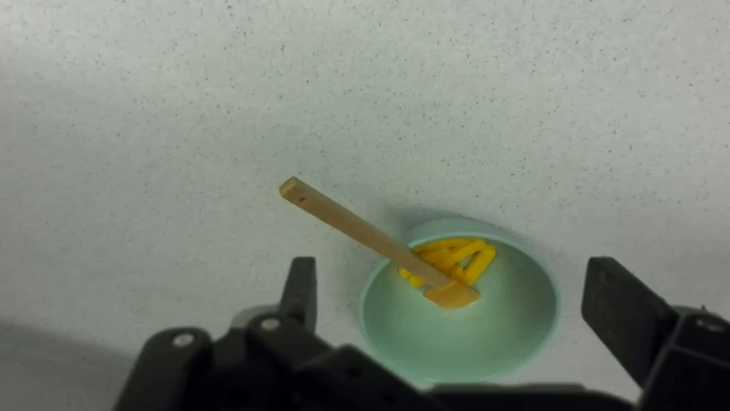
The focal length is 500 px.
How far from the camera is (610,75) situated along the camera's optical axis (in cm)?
40.1

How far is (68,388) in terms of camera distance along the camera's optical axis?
0.559m

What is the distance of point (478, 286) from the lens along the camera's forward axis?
0.492 metres

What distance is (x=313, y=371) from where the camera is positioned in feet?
0.298

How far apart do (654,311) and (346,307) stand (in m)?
0.423

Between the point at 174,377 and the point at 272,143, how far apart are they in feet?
1.178

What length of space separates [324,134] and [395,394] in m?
0.363

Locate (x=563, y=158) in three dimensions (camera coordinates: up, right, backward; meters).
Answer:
(0.040, 0.172, -0.438)

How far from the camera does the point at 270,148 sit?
44.2cm

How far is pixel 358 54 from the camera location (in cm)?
40.0

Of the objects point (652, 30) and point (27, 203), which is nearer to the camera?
point (652, 30)

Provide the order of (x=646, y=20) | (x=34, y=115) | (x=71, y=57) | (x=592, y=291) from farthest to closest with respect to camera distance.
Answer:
1. (x=34, y=115)
2. (x=71, y=57)
3. (x=646, y=20)
4. (x=592, y=291)

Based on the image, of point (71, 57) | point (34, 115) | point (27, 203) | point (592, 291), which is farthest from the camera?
point (27, 203)

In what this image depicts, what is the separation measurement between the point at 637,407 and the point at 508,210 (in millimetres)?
397

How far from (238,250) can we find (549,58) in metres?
0.331

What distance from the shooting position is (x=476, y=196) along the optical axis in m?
0.459

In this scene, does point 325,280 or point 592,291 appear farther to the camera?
point 325,280

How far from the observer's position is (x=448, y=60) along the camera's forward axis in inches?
15.71

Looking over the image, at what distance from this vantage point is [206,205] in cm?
47.4

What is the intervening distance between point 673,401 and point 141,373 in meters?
0.096

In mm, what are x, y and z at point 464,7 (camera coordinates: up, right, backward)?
(149, 75, -380)

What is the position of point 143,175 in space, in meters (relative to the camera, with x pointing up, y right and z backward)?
(0.028, -0.207, -0.461)

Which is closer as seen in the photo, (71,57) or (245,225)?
(71,57)
